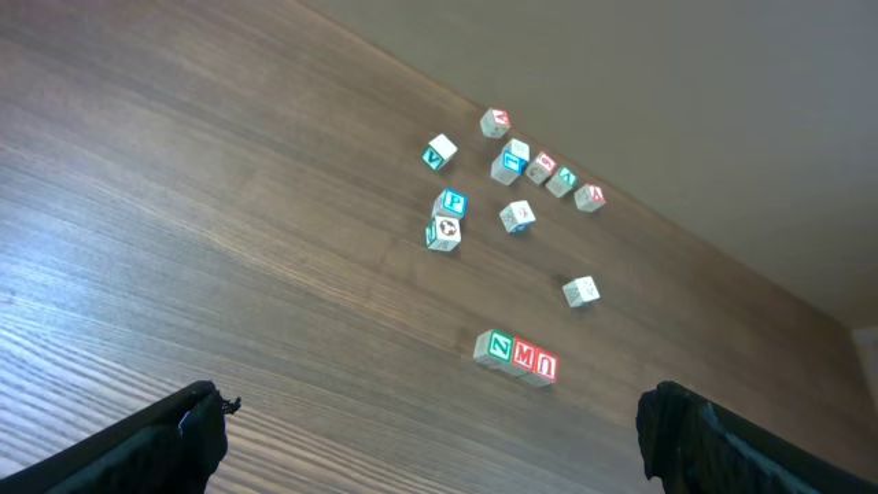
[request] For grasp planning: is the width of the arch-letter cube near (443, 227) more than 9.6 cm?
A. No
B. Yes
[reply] A
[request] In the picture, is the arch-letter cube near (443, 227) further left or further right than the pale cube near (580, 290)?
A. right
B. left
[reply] B
